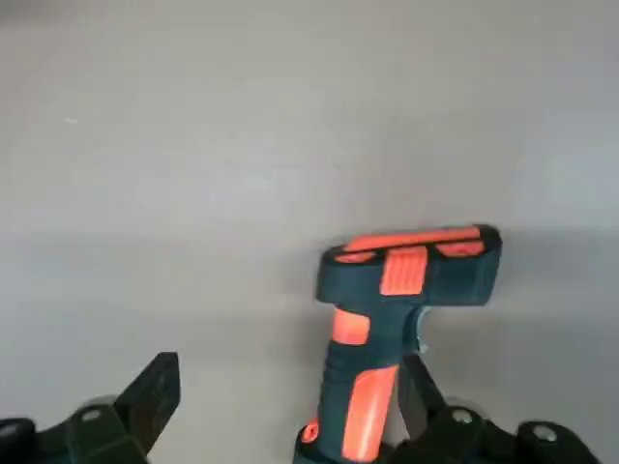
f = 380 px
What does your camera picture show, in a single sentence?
It shows a dark and orange pistol-grip device on a plain grey surface, with my black gripper fingers at the bottom of the view.
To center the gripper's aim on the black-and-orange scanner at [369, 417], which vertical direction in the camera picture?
down
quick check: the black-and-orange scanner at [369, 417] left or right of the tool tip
right
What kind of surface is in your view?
It is a smooth, plain, light grey surface with soft shadows and faint reflections.
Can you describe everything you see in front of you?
A dark handheld device with orange panels and a pistol-style grip, resembling a scanner or a cordless tool, lies on a plain, pale grey surface. My two black gripper fingers reach in from the bottom corners, with the right one close to the device's handle. The rest of the surface looks empty.
